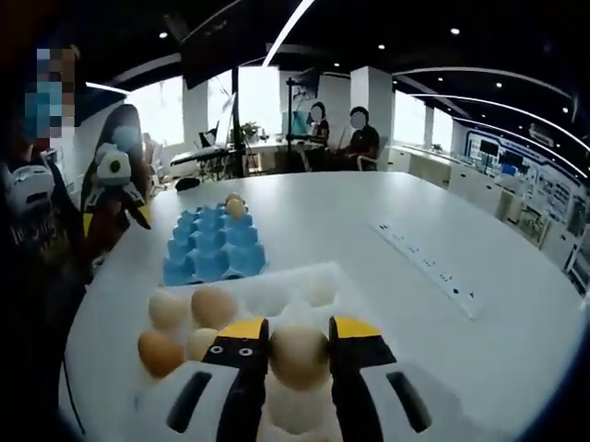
Which is closer to where the photo was taken from, the spot at (265, 358) or the spot at (319, 146)?
the spot at (265, 358)
Which is closer to where the photo was taken from, the spot at (298, 113) or the spot at (413, 211)?
the spot at (413, 211)
Which is closer to where the photo was taken from, the spot at (207, 266) or the spot at (436, 168)?
the spot at (207, 266)
The spot at (436, 168) is how far from the spot at (319, 146), in inches? Don't use digits.
eighty-eight inches
If you stretched a string from the spot at (253, 273) straight to the spot at (413, 211), how long would it be, in inches? Don't use digits.
eighteen inches
What distance is the spot at (253, 273) from the camera at, in inches? Don't use digits.
nine inches
Measure the spot at (298, 113) to the spot at (207, 266), straight line. Use inches. Don't use digits.
seventy-four inches
